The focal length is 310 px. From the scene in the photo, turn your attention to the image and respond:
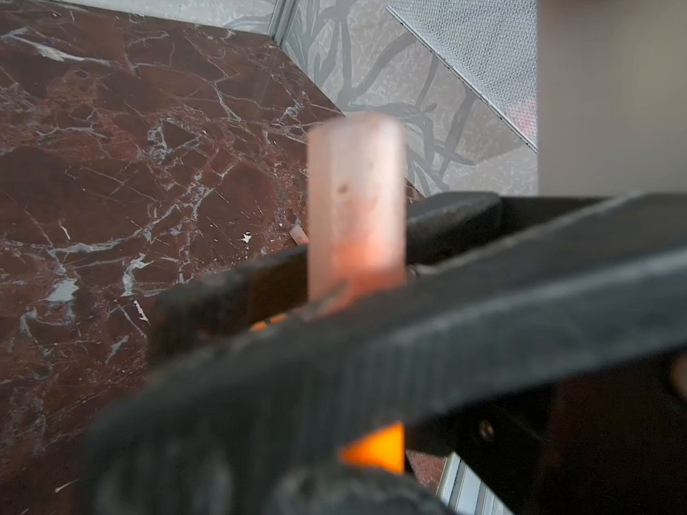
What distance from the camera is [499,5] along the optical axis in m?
0.475

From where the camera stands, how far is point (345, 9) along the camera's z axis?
2.190 ft

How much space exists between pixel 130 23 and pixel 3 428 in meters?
0.513

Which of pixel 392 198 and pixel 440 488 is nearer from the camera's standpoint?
pixel 392 198

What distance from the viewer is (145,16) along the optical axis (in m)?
0.504

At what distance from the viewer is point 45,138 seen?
0.306 meters

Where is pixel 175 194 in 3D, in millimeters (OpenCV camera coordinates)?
(-178, -63, 342)

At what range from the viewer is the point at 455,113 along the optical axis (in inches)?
24.71

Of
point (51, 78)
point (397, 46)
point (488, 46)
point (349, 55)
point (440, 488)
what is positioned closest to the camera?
point (440, 488)

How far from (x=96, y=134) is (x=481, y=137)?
615 millimetres

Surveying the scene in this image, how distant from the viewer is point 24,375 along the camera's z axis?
0.207 meters

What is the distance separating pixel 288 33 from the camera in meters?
0.756

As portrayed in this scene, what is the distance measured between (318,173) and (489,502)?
387 millimetres

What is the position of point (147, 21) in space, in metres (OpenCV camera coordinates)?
(-0.301, -0.341, 0.497)

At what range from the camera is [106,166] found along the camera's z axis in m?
0.321

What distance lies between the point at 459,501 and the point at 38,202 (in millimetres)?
358

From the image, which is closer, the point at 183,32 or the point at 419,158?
the point at 183,32
